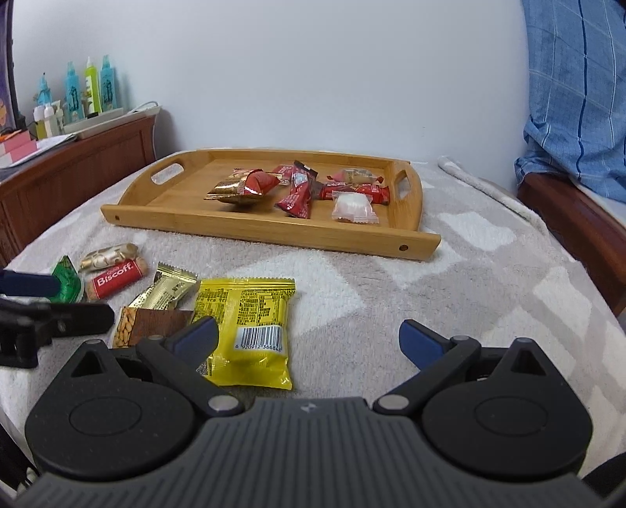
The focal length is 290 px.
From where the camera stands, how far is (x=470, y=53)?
1.541 ft

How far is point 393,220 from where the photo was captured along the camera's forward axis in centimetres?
28.9

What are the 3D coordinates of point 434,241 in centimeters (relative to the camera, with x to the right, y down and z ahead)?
(10.7, -0.6, 23.3)

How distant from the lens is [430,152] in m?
0.63

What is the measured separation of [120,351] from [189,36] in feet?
2.65

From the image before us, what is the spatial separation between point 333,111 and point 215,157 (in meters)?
0.30

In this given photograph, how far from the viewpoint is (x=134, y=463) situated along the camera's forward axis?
33 mm

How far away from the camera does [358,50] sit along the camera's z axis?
0.54 metres

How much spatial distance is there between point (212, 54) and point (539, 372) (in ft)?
2.67

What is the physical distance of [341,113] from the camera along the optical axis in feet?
2.05

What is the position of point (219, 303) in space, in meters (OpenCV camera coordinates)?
(-0.063, 0.038, 0.193)

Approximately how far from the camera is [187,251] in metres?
0.27

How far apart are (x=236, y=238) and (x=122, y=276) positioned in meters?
0.12

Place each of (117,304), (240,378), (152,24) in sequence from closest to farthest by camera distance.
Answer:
(240,378), (117,304), (152,24)

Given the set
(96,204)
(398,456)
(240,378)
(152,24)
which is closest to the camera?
(398,456)

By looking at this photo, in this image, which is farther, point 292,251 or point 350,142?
point 350,142

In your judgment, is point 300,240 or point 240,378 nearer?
point 240,378

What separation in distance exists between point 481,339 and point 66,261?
37.7 centimetres

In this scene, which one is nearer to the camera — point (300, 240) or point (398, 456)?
point (398, 456)

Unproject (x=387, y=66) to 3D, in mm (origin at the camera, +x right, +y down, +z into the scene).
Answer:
(173, -405, 541)

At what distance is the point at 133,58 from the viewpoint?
611 mm

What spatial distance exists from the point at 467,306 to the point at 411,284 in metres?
0.05

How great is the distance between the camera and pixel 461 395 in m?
0.06
